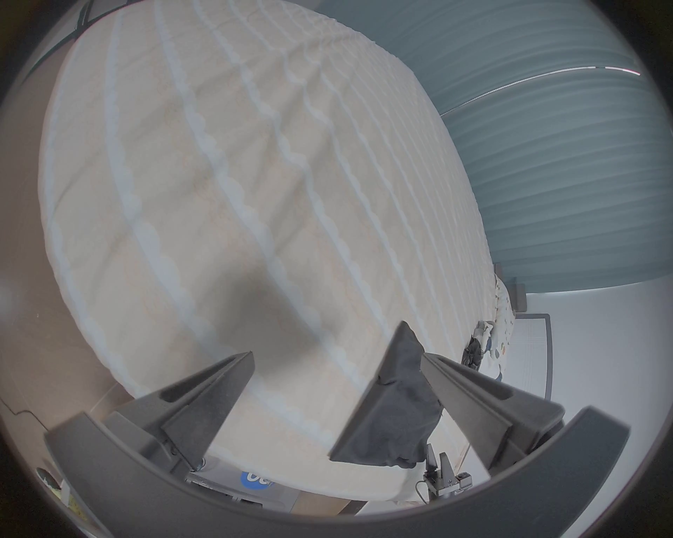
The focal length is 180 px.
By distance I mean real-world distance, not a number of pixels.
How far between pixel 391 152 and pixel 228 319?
36.8 cm

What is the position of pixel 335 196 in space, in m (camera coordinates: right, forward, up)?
(0.000, 0.205, 0.086)

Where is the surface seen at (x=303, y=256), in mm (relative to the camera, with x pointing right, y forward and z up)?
(-31, 172, 13)

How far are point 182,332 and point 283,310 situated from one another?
0.269 feet

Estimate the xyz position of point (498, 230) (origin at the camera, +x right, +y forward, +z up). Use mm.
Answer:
(1353, 1177, 322)

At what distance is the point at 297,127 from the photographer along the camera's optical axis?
17.6cm

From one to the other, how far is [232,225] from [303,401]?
173 mm

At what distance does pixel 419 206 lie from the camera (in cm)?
34.2

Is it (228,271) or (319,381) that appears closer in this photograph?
(228,271)

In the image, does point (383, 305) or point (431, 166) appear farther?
point (431, 166)

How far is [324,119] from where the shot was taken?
202 mm

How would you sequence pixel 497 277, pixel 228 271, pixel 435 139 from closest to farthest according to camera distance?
1. pixel 228 271
2. pixel 435 139
3. pixel 497 277

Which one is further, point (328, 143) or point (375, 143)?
point (375, 143)

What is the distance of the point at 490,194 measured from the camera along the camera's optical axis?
1.081m

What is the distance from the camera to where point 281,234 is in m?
0.159

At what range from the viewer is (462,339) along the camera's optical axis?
1.529 feet

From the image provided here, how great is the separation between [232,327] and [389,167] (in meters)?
0.330

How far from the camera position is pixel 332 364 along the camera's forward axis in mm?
179

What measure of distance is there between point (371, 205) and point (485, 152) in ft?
4.798

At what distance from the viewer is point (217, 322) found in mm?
118

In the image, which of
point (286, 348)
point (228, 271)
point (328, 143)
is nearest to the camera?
point (228, 271)

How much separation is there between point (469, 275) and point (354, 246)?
0.565 metres

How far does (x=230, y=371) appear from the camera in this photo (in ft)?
0.228
